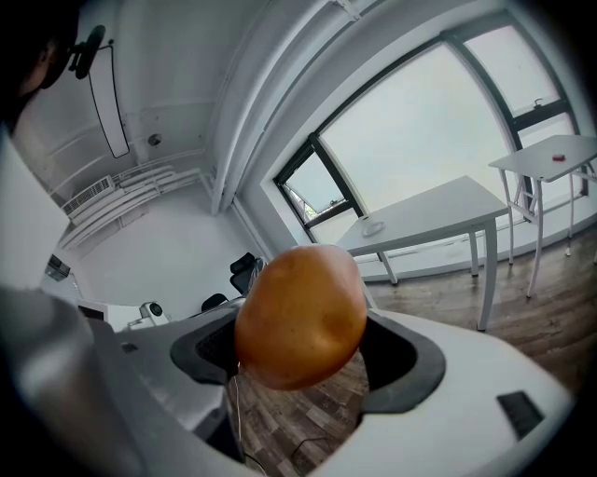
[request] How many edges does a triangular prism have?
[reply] A triangular prism has nine edges.
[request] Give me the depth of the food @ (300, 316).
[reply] 0.07 m
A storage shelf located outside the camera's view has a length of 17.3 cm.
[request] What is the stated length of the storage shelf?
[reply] The stated length of the storage shelf is 17.3 cm.
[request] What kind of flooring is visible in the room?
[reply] Brown wood-look planks
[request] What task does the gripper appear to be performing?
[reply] The gripper appears to be holding a rounded, brownish-orange object between its jaws.
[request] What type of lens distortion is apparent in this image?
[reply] The image shows strong fisheye distortion, with straight lines appearing curved and the corners darkened.
